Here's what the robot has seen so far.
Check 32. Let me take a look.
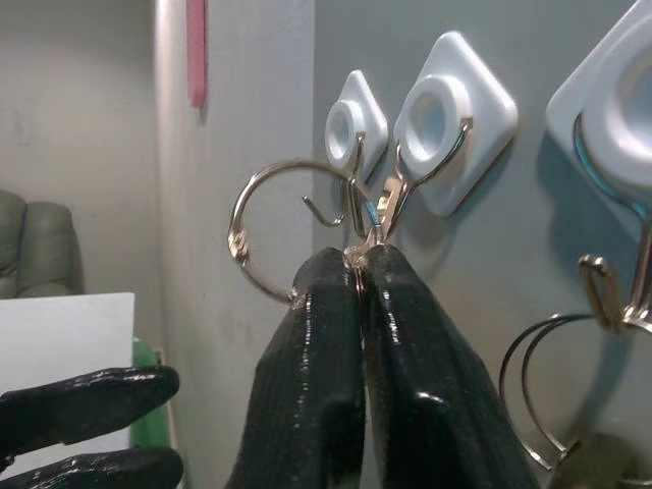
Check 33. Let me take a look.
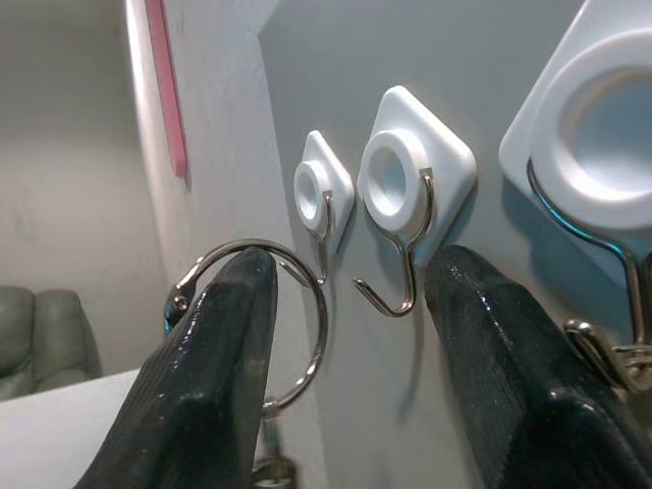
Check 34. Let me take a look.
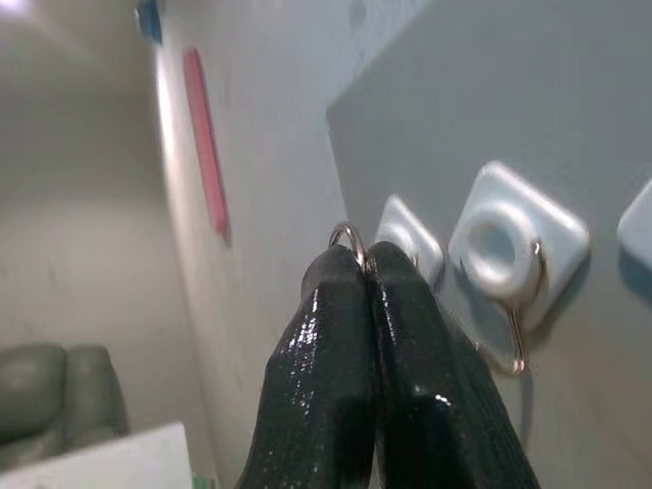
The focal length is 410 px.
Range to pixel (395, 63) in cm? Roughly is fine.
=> Approximately 17 centimetres.
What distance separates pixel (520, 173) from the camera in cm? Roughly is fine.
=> It's roughly 12 centimetres from the lens.
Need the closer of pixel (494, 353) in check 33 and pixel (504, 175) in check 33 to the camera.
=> I'd say pixel (494, 353) in check 33.
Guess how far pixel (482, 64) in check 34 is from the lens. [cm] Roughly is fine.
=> Somewhere near 13 centimetres.
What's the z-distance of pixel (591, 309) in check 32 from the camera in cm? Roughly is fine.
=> Approximately 9 centimetres.
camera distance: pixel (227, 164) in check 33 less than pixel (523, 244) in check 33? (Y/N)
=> N
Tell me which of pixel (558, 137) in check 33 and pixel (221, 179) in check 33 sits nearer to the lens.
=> Pixel (558, 137) in check 33.
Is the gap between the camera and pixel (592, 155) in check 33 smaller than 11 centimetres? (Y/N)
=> Y
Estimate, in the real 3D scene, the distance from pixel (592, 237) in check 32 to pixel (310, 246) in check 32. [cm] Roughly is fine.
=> About 16 centimetres.
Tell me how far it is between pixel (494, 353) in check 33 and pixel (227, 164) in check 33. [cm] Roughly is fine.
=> About 31 centimetres, straight-line.
